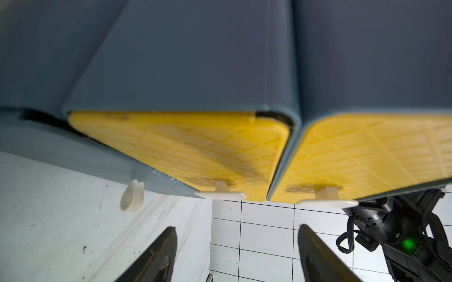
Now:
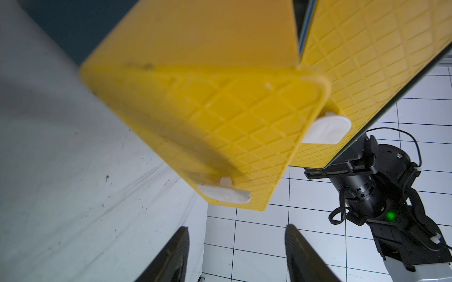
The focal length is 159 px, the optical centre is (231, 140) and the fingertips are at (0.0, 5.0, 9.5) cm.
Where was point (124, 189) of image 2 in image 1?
[109, 247]
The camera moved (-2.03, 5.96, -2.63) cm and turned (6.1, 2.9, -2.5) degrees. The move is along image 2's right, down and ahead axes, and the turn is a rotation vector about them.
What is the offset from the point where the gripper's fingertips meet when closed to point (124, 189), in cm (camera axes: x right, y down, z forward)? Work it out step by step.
Same point in image 1: (109, 247)
Lens distortion: small
With the camera's turn undone = (109, 247) rotated by (-6.1, -2.9, 2.5) degrees = (79, 273)
Parallax in y = 273 - 189 = 84 px
Pixels from centre = 273 - 140 = 133 px
Depth = (focal length * move down - pixels from centre * move ahead) / parallax = (159 * 5.96 - 133 * (-2.63)) / 84 = (947.64 - (-349.79)) / 84 = 1297.43 / 84 = 15.4 cm
Right of the camera ~ -10.5 cm
Down from the camera ~ 4.4 cm
From the fingertips = (right, down, depth) - fingertips = (-10.5, 4.4, 15.4) - (0.0, 5.0, 9.5) = (-10.5, -0.6, 5.9) cm
Would the fingertips close on that exact spot? no
